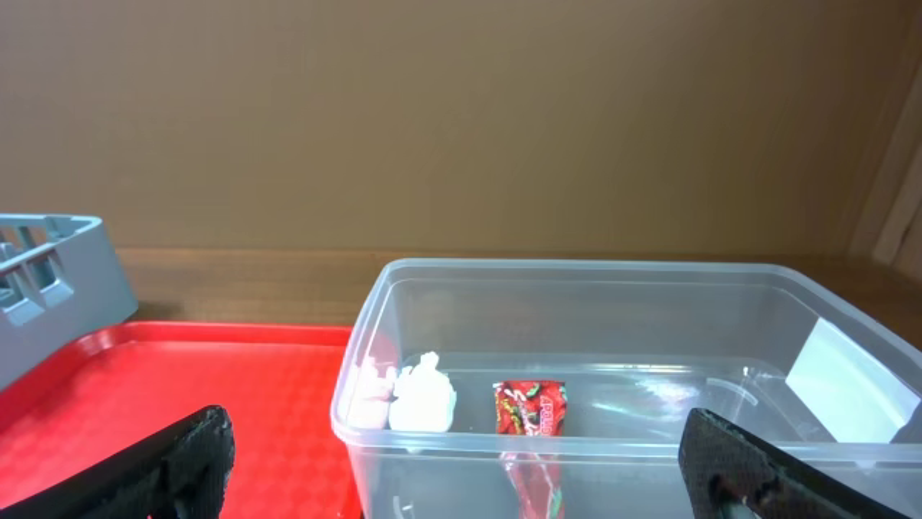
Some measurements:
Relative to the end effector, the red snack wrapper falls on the right.
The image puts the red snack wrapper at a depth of 354 millimeters.
